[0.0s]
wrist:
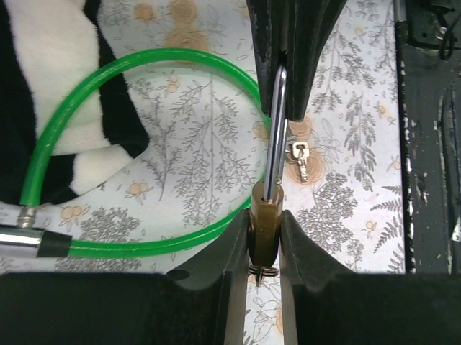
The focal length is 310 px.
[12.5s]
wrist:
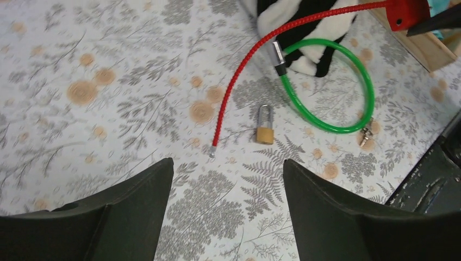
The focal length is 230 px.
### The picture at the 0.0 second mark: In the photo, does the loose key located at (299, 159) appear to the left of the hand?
nope

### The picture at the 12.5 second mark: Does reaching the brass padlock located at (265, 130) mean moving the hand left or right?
Right, I think.

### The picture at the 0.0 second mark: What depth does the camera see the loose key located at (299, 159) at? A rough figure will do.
About 31 cm.

